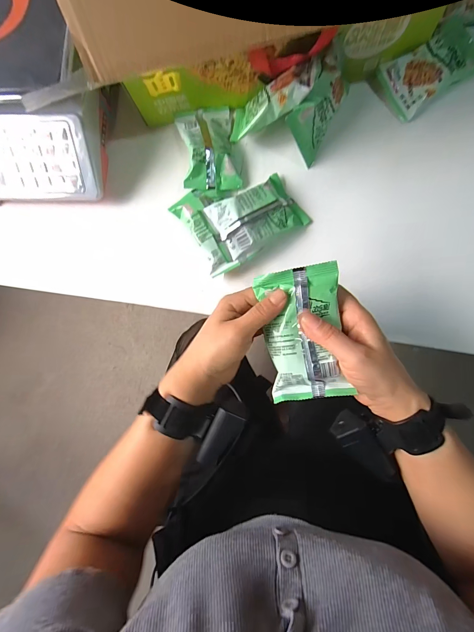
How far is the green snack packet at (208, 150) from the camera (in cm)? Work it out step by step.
Edges: (205, 110), (217, 192)
True size ≈ 11.8 cm
Size in pixels = √((217 − 205)² + (192 − 110)²) = 83 px
Focal length ≈ 300 px
Distance = focal length × true size / size in pixels = 300 × 11.8 / 83 = 42.7 cm
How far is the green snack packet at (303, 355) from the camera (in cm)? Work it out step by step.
Edges: (295, 268), (314, 398)
True size ≈ 12.8 cm
Size in pixels = √((314 − 295)² + (398 − 268)²) = 131 px
Distance = focal length × true size / size in pixels = 300 × 12.8 / 131 = 29.3 cm
